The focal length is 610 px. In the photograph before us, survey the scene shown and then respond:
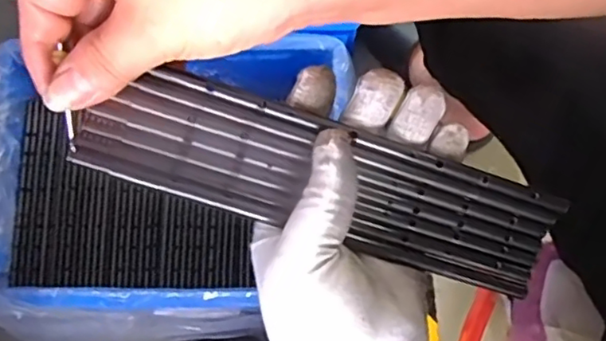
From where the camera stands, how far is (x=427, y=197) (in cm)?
29.1

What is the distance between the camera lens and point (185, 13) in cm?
22.5

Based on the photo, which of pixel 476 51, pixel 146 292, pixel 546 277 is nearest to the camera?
pixel 476 51

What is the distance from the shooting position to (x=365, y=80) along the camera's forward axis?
280 millimetres

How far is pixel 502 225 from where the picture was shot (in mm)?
299

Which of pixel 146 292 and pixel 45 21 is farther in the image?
pixel 146 292

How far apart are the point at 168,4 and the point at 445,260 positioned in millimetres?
174

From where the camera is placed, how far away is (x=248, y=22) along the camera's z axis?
0.766 feet

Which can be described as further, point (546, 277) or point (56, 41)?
point (546, 277)

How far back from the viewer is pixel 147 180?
26.0cm

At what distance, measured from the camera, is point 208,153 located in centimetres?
27.1

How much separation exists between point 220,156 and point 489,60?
203 millimetres

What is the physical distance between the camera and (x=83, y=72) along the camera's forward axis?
248 millimetres

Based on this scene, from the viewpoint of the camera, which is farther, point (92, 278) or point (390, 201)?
point (92, 278)

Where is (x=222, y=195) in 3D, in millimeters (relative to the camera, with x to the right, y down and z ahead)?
(-35, 11, 270)

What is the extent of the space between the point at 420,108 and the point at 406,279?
79mm

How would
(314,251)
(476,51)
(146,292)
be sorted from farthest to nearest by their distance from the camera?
1. (146,292)
2. (476,51)
3. (314,251)

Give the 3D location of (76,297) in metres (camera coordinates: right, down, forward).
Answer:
(-0.246, 0.138, 0.665)

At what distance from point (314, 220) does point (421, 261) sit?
0.070 metres

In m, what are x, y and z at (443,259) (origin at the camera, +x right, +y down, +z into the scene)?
(0.069, 0.043, 0.295)

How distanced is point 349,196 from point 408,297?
56 mm

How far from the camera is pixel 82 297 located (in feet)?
2.179

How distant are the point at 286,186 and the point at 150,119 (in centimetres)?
6.7
